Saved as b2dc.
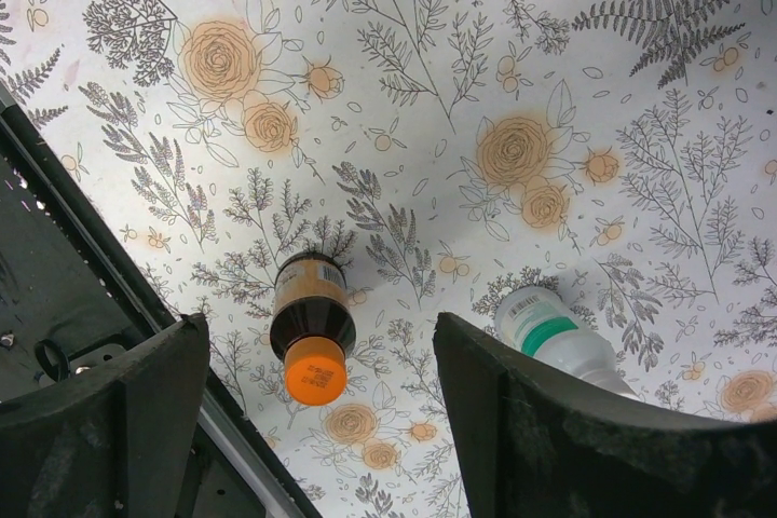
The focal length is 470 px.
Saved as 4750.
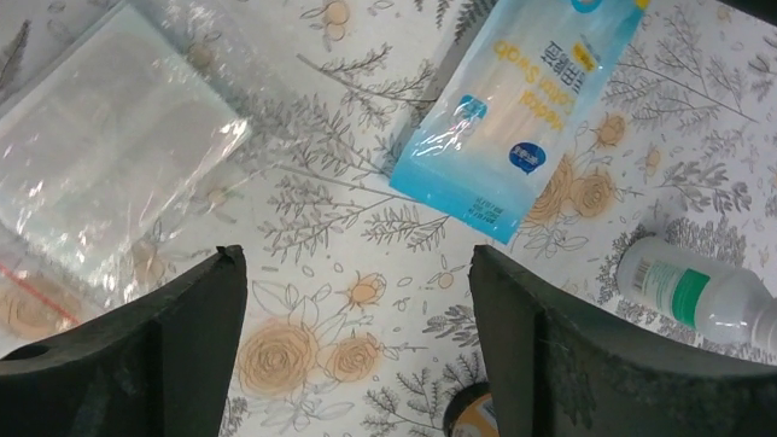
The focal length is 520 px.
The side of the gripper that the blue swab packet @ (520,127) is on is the right.
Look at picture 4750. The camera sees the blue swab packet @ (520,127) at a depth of 267 mm.
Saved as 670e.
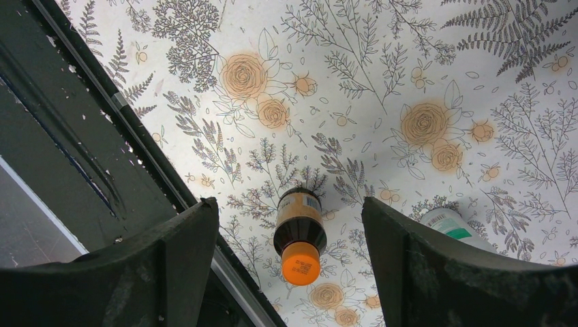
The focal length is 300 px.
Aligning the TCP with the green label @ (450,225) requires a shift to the right.
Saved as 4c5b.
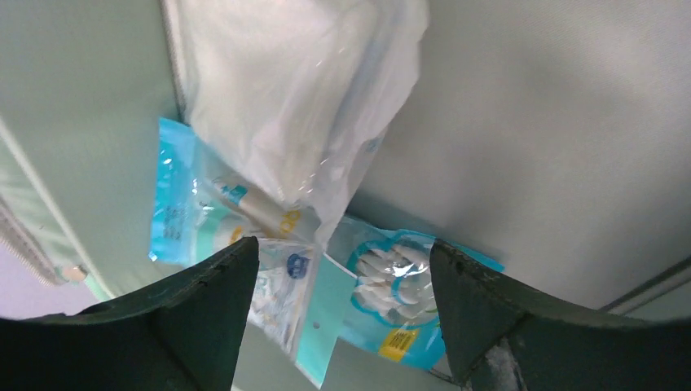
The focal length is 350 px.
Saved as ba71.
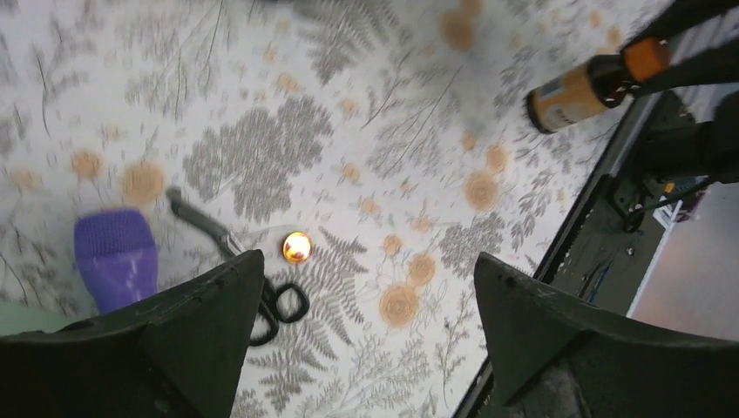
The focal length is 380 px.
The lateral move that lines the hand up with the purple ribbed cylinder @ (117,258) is 159 mm to the left.
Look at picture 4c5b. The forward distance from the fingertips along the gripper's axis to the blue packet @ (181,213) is 34 mm.
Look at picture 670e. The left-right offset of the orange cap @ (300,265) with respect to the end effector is 7 mm to the right.
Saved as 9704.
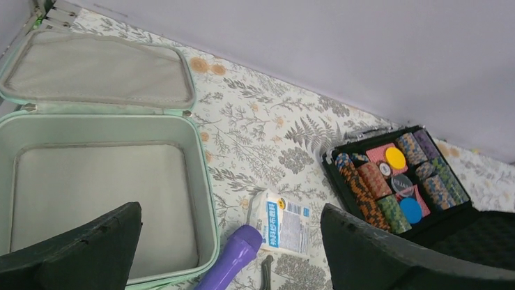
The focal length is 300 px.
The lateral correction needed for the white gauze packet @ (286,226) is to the right.
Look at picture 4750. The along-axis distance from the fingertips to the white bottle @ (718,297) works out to 57 mm.
